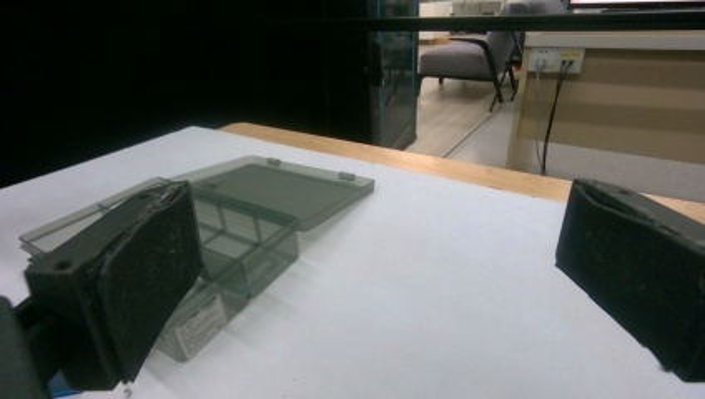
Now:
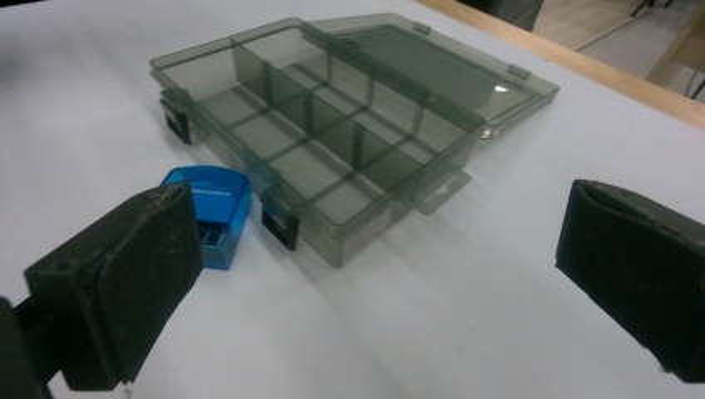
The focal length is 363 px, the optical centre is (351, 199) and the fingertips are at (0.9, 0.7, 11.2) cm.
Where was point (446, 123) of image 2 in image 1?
[273, 225]
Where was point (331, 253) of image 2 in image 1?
[173, 348]
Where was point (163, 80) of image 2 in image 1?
[31, 250]
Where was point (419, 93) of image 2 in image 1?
[251, 209]
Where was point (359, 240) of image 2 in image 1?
[196, 330]
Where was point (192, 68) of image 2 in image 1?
[62, 235]
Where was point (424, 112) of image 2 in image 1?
[259, 221]
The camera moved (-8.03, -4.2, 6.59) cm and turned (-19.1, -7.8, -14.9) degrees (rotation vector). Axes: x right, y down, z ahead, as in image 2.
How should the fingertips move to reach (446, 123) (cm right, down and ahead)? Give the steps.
Same point in image 1: (273, 225)
Lens distortion: small
With the camera's turn undone = (273, 225) rotated by (19.1, 7.8, 14.9) degrees = (333, 88)
Shift in x = 333 - 446 = -113 px
Pixels from centre = 333 - 351 = -18 px
Depth = (focal length * move right - pixels from centre * move ahead) / shift = (363 * (-8.03) - (-18) * 6.59) / (-113) = (-2914.89 - (-118.62)) / (-113) = -2796.27 / (-113) = 24.7 cm
Right of the camera = (x - centre x) * depth / focal length = (446 - 351) * 24.7 / 363 = 6.5 cm
Down from the camera = (y - centre y) * depth / focal length = (123 - 199) * 24.7 / 363 = -5.2 cm
From the fingertips = (right, down, depth) - fingertips = (6.5, -5.2, 24.7) - (0.9, 0.7, 11.2) = (5.6, -5.9, 13.5) cm
Between the fingers? no
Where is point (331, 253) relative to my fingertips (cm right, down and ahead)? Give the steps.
Same point in image 1: (173, 348)
Lens distortion: small
With the camera's turn undone = (173, 348) rotated by (19.1, 7.8, 14.9) degrees = (225, 178)
Shift in x = 225 - 331 = -106 px
Pixels from centre = 225 - 351 = -126 px
Depth = (focal length * move right - pixels from centre * move ahead) / shift = (363 * (-8.03) - (-126) * 6.59) / (-106) = (-2914.89 - (-830.34)) / (-106) = -2084.55 / (-106) = 19.7 cm
Right of the camera = (x - centre x) * depth / focal length = (331 - 351) * 19.7 / 363 = -1.1 cm
Down from the camera = (y - centre y) * depth / focal length = (253 - 199) * 19.7 / 363 = 2.9 cm
From the fingertips = (right, down, depth) - fingertips = (-1.1, 2.9, 19.7) - (0.9, 0.7, 11.2) = (-2.0, 2.2, 8.5) cm
Between the fingers? no
